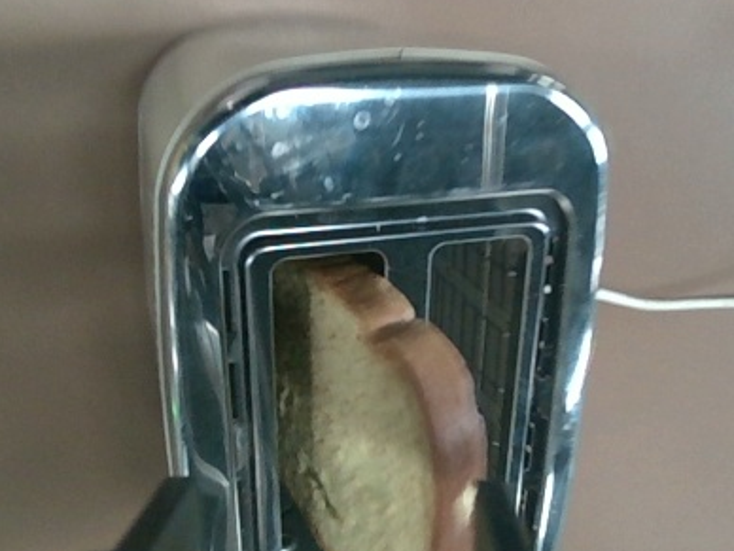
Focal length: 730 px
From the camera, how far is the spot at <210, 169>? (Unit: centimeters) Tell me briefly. Measured from the camera, the spot at <210, 169> is 20.9 cm away.
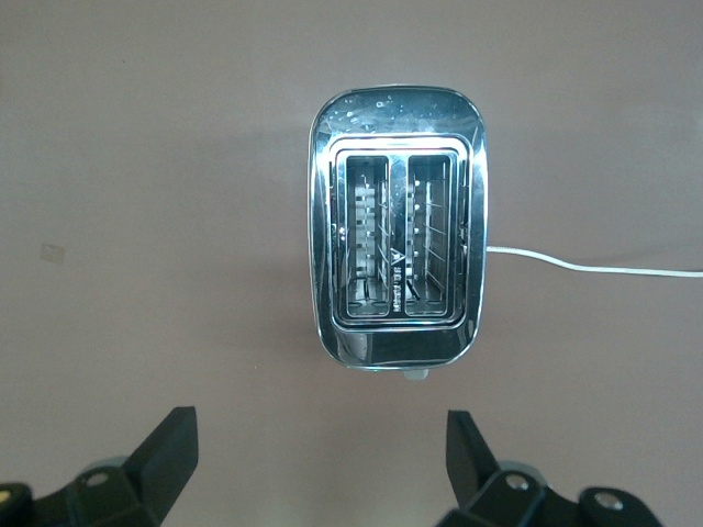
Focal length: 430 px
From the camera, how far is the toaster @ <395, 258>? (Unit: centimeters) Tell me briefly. Measured from the camera, the toaster @ <395, 258> is 37.7 cm away.
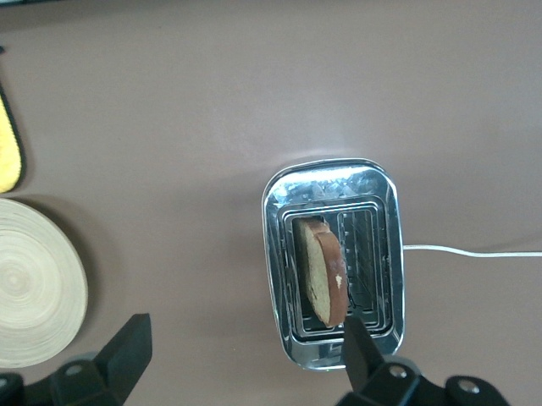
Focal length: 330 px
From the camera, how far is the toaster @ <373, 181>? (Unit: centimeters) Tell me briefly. Measured from the camera, the toaster @ <373, 181> is 35.5 cm away.
